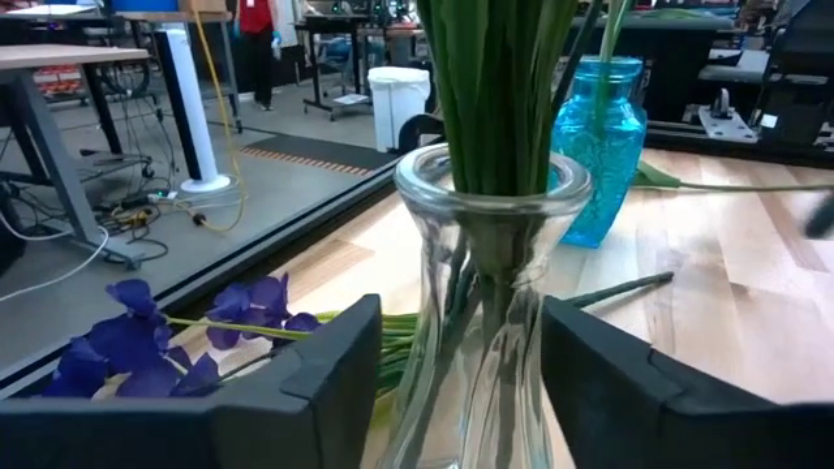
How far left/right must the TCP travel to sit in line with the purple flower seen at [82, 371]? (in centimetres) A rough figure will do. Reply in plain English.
Roughly 12 centimetres to the left.
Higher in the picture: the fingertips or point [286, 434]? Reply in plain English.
In the picture, the fingertips appear higher than point [286, 434].
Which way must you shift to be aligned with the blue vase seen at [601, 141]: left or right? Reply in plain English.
From what I can see, right.
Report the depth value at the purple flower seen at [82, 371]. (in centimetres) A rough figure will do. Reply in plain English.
14 centimetres or so.
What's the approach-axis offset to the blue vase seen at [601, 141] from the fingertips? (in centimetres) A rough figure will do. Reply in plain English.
About 18 centimetres.
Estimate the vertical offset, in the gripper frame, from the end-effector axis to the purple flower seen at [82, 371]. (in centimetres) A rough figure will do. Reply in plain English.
That's 3 centimetres down, gripper frame.
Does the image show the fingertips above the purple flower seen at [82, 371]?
Yes.
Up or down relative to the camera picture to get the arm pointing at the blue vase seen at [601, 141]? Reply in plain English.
Up.
